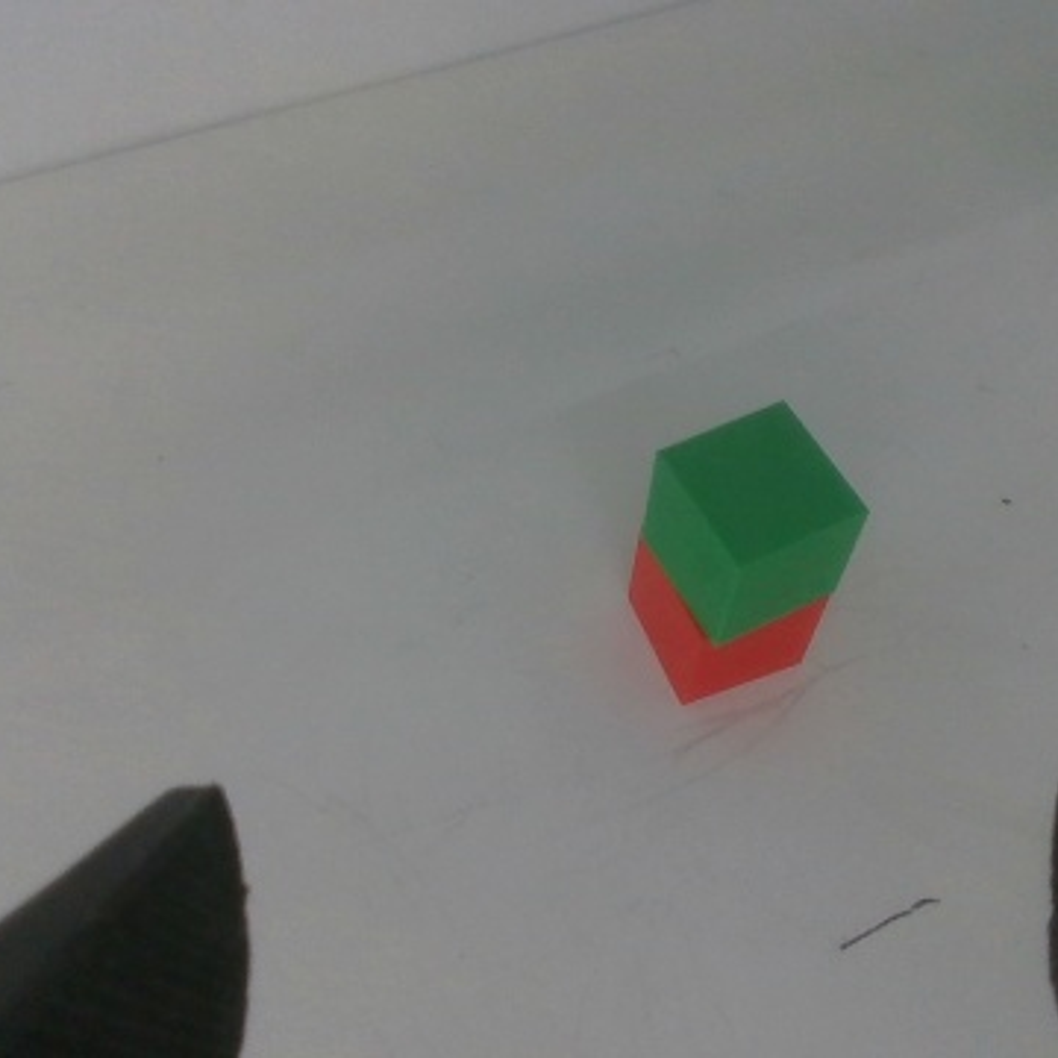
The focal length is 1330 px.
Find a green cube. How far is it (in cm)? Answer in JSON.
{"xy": [756, 512], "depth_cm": 40.3}
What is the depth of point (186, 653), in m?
0.49
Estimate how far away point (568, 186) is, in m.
0.64
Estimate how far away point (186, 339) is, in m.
0.57
